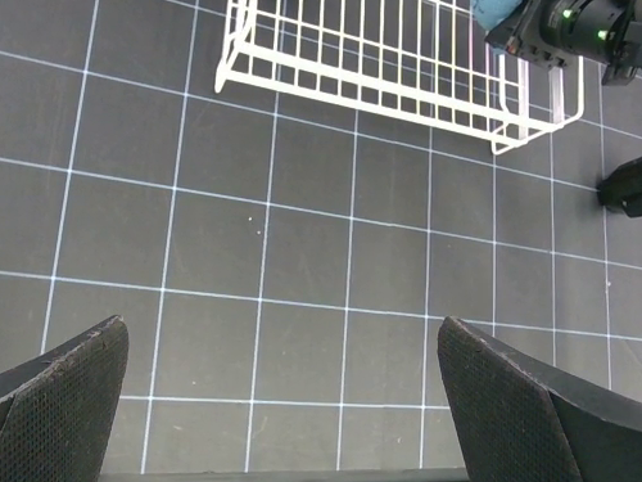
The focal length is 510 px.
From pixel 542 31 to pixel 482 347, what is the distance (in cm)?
52.0

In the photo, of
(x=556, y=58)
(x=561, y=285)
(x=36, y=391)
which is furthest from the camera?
(x=561, y=285)

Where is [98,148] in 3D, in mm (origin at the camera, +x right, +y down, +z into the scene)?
(-229, -95, 509)

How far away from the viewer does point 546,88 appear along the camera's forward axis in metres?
0.784

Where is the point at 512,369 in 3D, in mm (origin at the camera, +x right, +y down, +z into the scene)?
(40, 27, 105)

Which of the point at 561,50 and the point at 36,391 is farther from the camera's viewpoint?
the point at 561,50

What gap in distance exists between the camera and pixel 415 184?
65.6 centimetres

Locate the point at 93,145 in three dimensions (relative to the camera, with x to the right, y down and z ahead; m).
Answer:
(-0.233, -0.097, 0.508)

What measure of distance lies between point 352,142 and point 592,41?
0.265m

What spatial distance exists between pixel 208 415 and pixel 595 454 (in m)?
0.477

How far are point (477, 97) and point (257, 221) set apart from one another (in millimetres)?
373

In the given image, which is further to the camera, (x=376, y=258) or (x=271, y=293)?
(x=376, y=258)

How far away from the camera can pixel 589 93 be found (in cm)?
82.0

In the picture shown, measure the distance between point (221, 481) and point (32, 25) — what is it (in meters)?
0.504

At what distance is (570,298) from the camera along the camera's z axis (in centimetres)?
72.6

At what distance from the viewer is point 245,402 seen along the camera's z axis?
0.519m

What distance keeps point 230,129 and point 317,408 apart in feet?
1.070

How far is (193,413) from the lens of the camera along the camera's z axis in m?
0.496

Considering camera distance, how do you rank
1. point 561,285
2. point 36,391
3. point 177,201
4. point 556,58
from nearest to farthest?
point 36,391
point 177,201
point 556,58
point 561,285

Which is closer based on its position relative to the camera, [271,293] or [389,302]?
[271,293]

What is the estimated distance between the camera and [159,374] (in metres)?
0.491

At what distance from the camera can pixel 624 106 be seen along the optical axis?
846 mm

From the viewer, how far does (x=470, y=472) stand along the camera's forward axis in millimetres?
125
